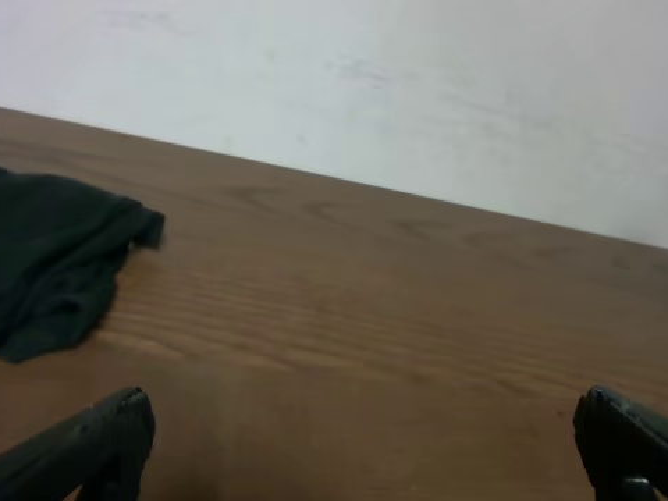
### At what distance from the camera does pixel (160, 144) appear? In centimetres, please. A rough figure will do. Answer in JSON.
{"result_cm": 58}

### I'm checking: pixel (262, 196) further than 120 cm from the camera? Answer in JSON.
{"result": false}

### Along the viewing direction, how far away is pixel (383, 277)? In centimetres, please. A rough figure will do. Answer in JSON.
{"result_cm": 45}

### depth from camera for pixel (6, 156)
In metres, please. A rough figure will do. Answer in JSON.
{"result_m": 0.47}

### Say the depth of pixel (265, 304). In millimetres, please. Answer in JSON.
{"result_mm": 373}

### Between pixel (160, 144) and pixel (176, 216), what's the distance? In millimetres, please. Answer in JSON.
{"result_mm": 175}

